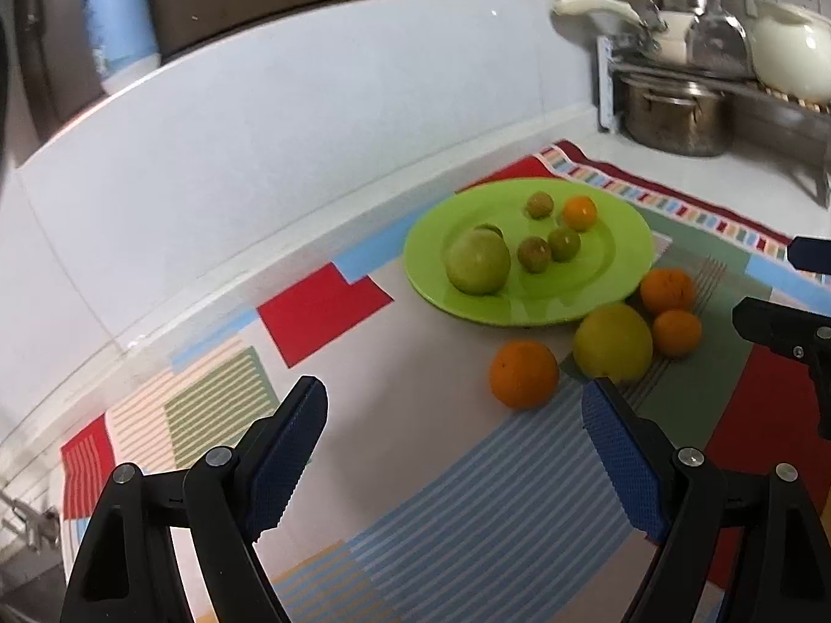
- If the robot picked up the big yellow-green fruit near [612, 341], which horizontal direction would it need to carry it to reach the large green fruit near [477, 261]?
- left
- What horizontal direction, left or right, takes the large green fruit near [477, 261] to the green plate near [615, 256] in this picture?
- right
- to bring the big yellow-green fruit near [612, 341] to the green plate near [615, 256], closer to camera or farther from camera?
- farther
